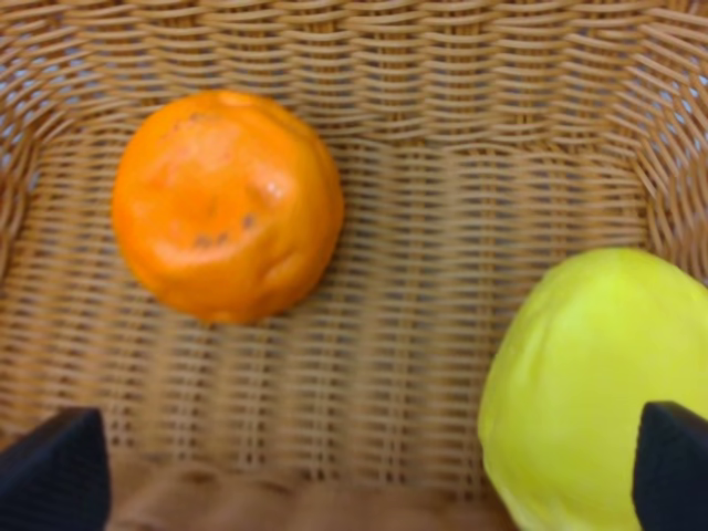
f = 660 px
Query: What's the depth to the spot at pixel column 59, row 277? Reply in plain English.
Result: In camera coordinates, the spot at pixel column 59, row 277 has a depth of 0.253 m.
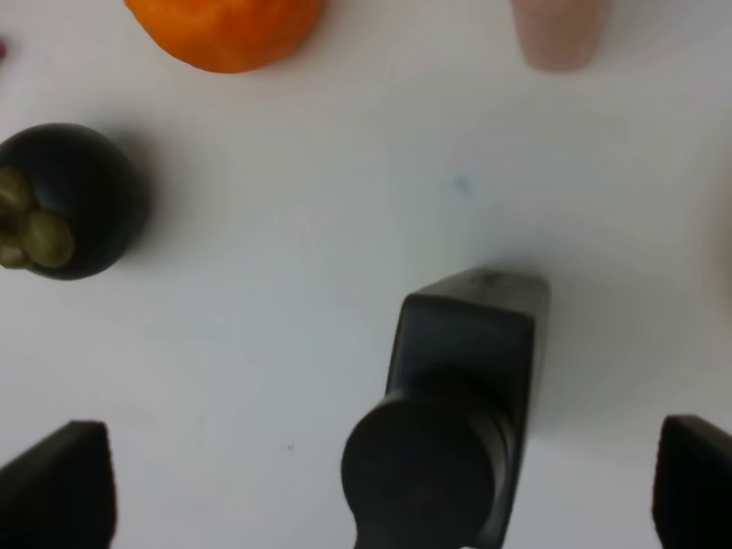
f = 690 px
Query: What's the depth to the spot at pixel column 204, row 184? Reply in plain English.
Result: In camera coordinates, the spot at pixel column 204, row 184 has a depth of 0.305 m.
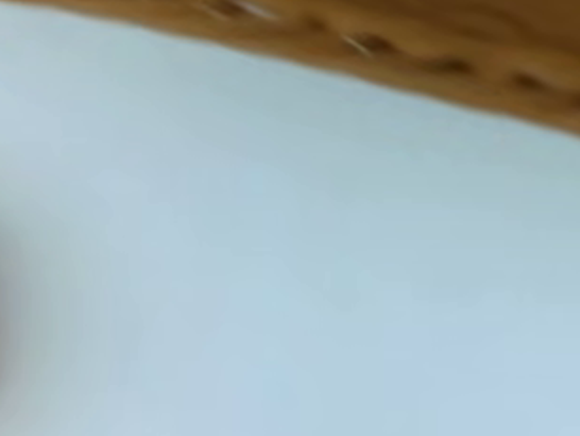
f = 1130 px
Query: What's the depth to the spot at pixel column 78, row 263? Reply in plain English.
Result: In camera coordinates, the spot at pixel column 78, row 263 has a depth of 0.268 m.
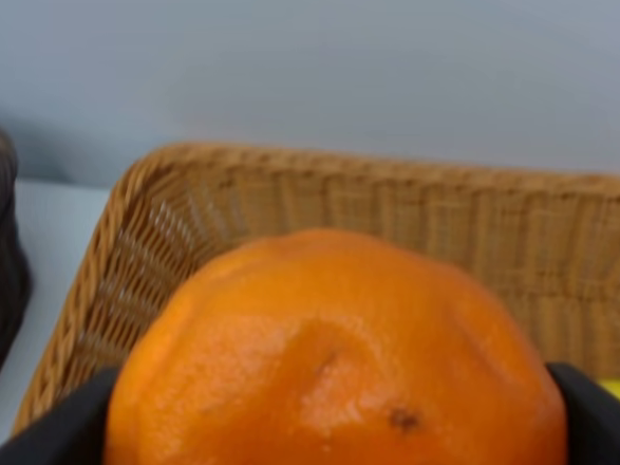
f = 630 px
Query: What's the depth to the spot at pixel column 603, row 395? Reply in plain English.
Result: In camera coordinates, the spot at pixel column 603, row 395 has a depth of 0.105 m.
